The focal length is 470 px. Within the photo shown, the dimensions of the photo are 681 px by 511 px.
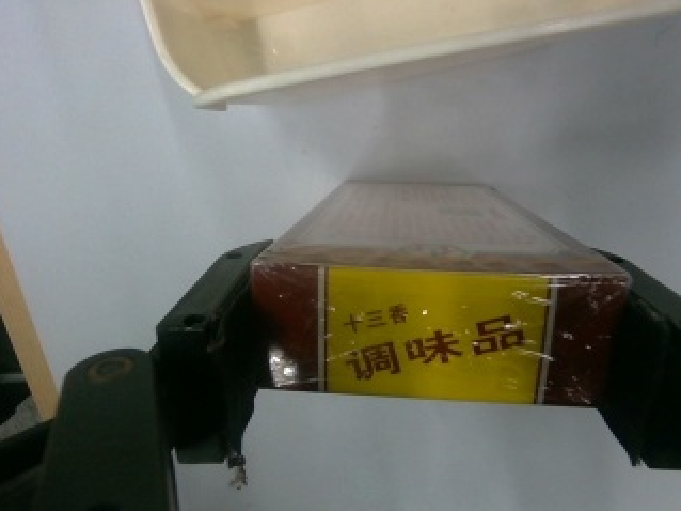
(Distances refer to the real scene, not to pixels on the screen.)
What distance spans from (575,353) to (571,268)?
0.55 inches

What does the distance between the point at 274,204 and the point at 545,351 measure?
0.145m

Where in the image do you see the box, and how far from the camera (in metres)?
(438, 308), 0.072 metres

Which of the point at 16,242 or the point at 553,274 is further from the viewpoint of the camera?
the point at 16,242

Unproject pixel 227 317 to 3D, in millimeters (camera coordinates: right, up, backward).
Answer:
(-17, -10, -73)

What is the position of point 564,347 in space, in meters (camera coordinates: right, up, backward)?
(0.036, -0.015, -0.073)

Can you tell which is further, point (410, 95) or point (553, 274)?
point (410, 95)

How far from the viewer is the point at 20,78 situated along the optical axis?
0.199 m

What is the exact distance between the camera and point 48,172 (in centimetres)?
20.8

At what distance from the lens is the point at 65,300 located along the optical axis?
22.2 cm

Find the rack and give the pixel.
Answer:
(389, 48)

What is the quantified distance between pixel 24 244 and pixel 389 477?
0.201 m

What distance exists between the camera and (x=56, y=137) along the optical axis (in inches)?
8.02

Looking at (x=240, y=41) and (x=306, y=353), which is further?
(x=240, y=41)

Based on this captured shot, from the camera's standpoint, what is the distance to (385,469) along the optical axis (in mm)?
224

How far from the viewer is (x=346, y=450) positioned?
22.4 cm

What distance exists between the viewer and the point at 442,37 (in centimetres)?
17.4

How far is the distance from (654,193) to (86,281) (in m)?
0.248

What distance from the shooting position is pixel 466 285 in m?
0.071
